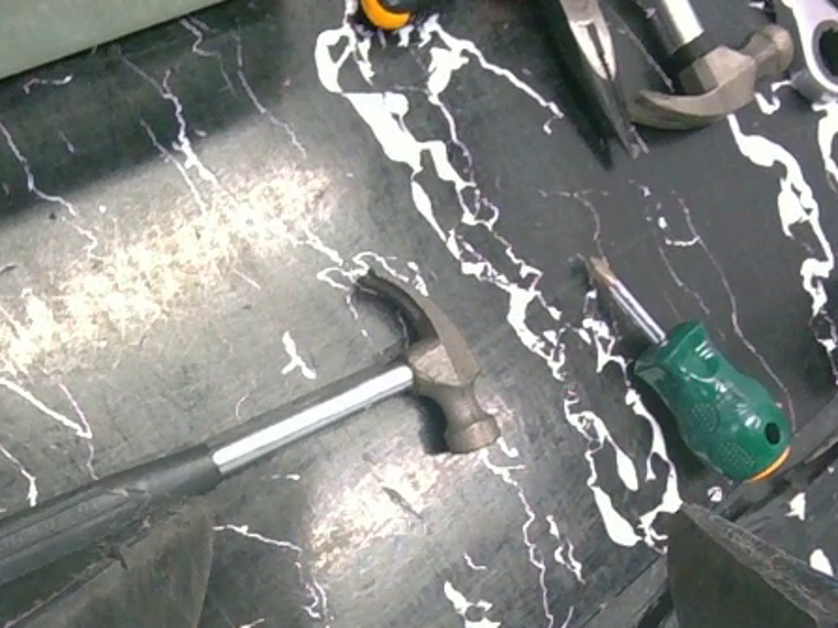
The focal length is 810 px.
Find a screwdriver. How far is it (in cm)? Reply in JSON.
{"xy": [735, 433], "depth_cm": 28.3}
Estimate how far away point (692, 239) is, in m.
0.316
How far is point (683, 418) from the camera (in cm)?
29.3
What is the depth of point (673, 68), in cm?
31.3
